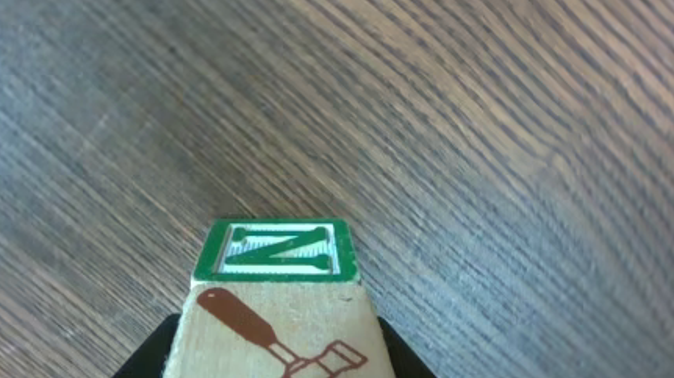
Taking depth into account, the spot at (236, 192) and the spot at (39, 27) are 0.05 m apart.
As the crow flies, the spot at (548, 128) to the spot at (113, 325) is 0.11 m.
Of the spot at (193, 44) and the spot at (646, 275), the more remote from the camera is the spot at (646, 275).
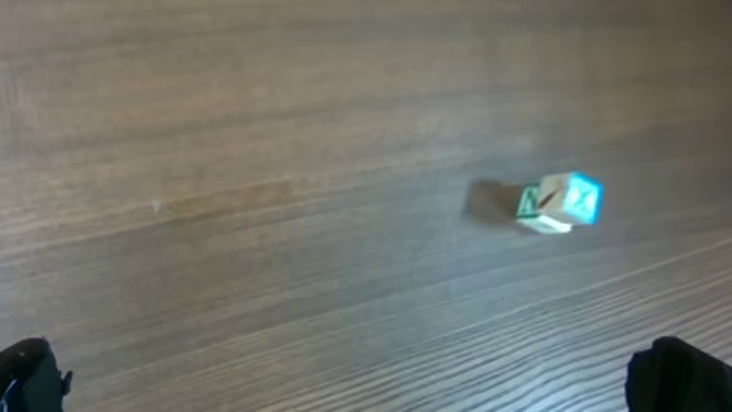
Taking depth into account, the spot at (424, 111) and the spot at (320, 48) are 0.09 m apart.
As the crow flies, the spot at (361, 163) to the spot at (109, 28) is 0.18 m.
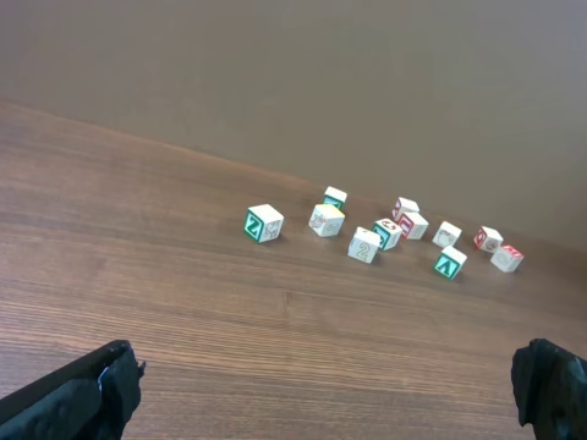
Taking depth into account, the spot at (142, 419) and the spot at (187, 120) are 0.43 m apart.
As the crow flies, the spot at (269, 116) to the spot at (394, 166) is 0.22 m.
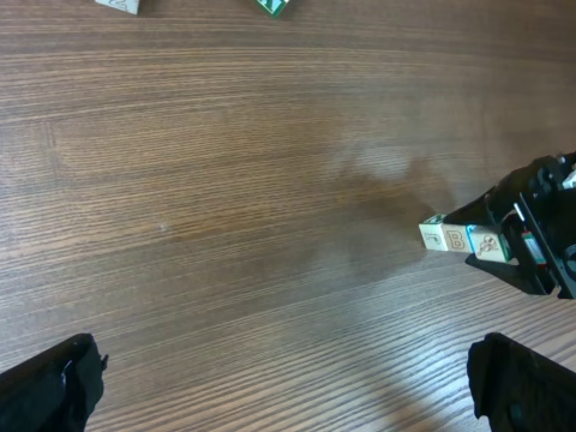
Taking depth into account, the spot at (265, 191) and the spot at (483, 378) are 0.27 m apart.
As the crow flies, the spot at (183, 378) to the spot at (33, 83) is 0.25 m.
